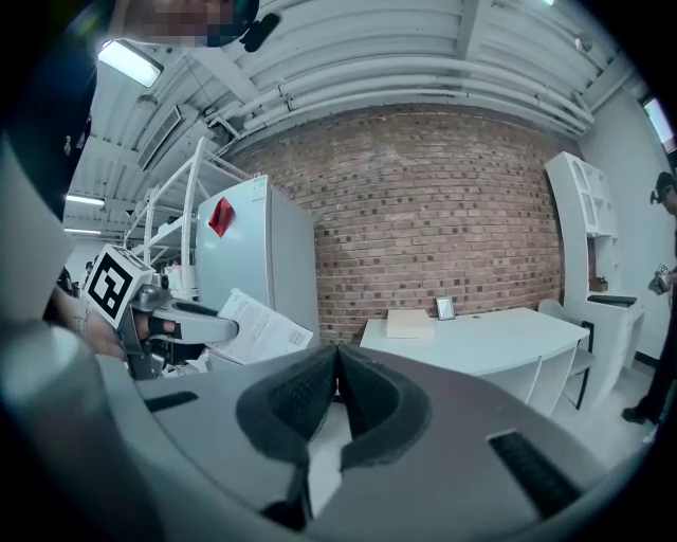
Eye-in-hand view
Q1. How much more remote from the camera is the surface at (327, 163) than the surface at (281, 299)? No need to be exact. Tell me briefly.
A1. Something like 0.46 m.

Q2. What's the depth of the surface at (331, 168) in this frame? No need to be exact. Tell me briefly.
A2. About 1.13 m from the camera.

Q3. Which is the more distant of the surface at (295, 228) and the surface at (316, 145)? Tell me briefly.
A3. The surface at (316, 145) is further away.

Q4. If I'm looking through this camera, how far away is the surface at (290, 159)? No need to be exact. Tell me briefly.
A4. Looks like 1.22 m.

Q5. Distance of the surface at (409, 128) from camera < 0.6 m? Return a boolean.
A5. False

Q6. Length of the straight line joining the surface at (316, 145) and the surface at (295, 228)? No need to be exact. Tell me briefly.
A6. Approximately 0.89 m.

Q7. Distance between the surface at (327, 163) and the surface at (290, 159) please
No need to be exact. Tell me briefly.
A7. About 0.37 m.

